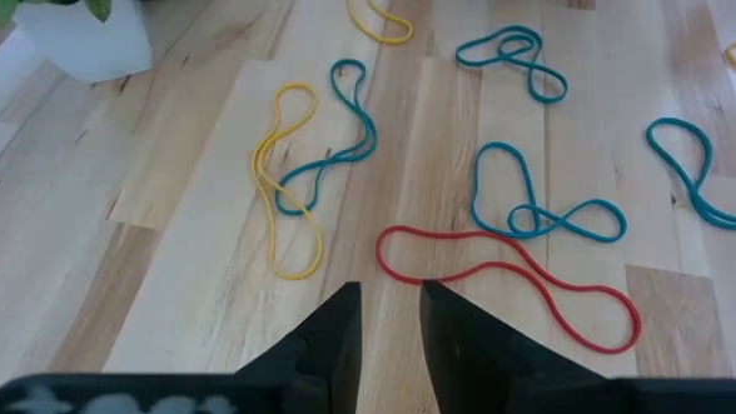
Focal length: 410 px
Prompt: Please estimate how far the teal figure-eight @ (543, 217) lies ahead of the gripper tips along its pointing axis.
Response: ~133 mm

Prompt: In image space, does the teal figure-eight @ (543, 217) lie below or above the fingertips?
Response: above

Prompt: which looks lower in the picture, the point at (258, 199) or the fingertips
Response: the fingertips

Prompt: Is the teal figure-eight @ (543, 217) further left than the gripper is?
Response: no

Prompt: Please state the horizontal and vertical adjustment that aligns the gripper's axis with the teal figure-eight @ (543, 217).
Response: right by 100 mm, down by 20 mm

